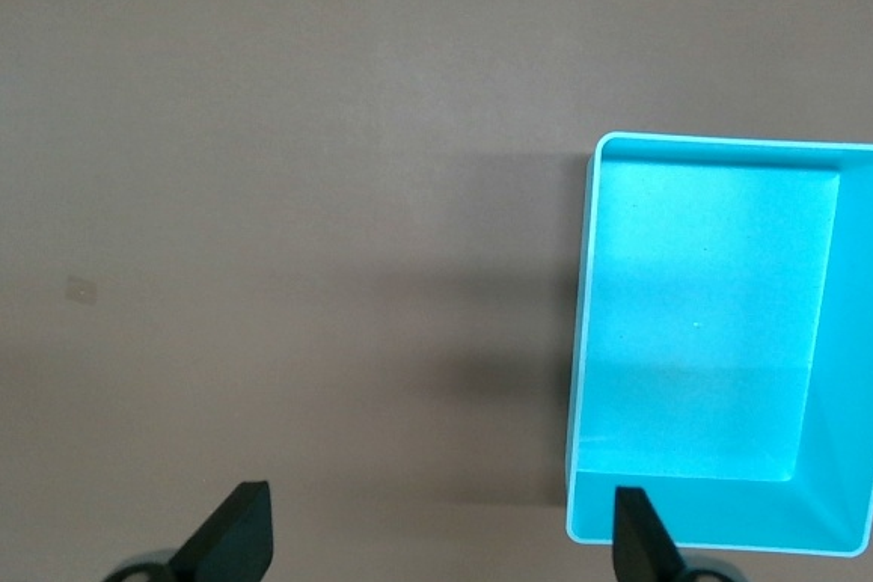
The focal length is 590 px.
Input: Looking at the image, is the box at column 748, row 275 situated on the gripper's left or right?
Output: right
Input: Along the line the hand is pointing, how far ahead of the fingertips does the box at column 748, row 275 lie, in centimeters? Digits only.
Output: 36.6
